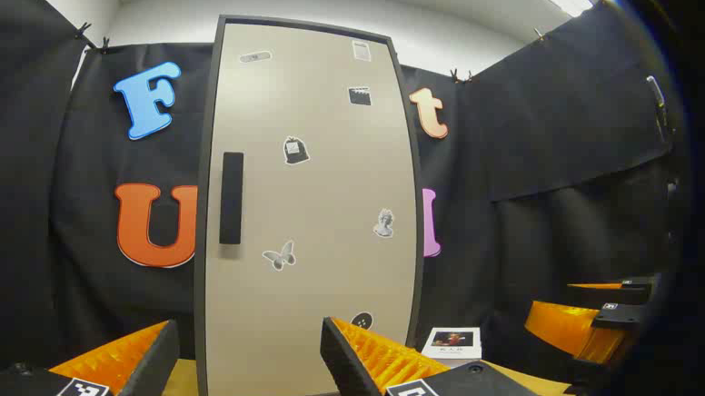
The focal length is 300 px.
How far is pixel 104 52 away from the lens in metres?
0.73

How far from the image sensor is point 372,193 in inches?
19.81

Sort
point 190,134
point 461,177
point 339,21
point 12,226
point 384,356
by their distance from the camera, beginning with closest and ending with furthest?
1. point 384,356
2. point 12,226
3. point 190,134
4. point 461,177
5. point 339,21

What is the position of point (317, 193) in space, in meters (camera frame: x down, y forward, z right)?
(-0.009, 0.463, -0.056)

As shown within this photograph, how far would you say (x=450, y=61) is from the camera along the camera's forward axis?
1.74 m

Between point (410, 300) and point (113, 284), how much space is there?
844 mm

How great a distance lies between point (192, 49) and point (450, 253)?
53.94 inches

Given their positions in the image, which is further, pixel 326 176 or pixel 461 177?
pixel 461 177

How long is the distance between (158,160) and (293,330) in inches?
29.28

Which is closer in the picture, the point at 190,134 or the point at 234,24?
the point at 234,24

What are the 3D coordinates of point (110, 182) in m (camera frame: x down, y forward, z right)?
(-0.058, 0.685, -0.756)

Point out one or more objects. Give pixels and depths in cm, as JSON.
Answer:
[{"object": "cabinet", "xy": [307, 216], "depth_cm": 45.0}, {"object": "dark handle", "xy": [231, 198], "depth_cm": 39.7}]

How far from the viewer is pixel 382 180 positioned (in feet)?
1.69

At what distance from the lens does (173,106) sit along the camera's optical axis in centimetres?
82.7

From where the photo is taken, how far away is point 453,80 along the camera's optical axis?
4.267ft

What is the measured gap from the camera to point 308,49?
51.5cm

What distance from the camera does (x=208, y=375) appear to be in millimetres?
347

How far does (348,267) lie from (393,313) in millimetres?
137
